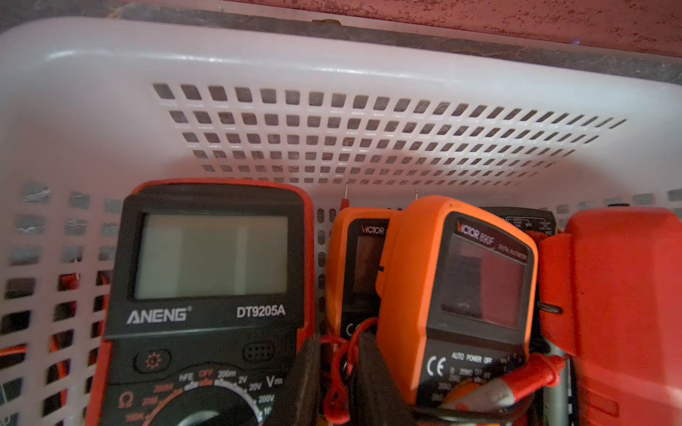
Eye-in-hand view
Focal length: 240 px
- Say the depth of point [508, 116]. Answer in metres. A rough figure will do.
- 0.13 metres
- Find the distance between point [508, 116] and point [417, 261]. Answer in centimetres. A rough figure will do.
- 10 centimetres
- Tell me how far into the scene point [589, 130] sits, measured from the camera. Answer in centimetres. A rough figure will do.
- 14 centimetres
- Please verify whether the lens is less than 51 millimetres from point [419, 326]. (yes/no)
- No
